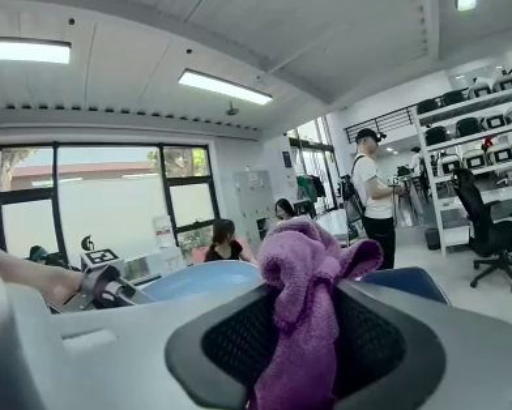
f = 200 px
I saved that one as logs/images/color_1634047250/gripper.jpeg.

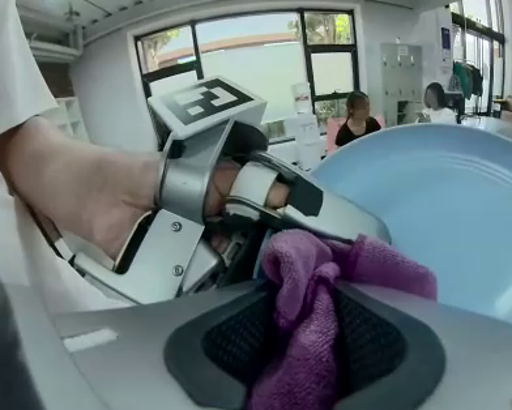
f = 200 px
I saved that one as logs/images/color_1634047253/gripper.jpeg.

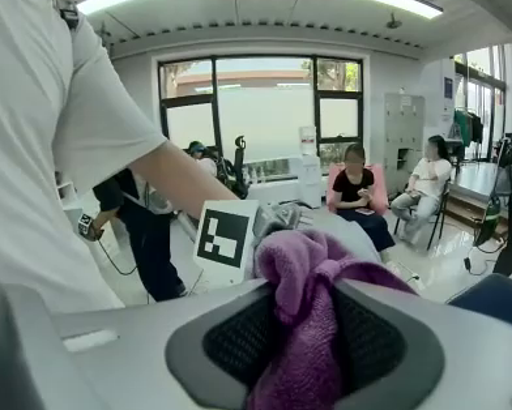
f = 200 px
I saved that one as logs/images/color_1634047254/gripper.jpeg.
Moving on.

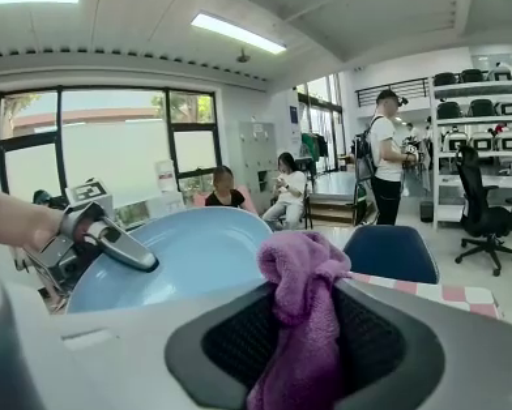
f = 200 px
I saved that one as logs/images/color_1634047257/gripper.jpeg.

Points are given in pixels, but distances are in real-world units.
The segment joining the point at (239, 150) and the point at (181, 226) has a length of 11 feet.
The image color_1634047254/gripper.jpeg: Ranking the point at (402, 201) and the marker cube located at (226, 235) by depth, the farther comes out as the point at (402, 201).
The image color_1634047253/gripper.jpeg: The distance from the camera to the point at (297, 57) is 9 feet.
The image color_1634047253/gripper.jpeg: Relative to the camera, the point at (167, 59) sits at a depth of 9 feet.
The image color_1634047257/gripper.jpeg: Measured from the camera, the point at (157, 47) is 8 feet away.
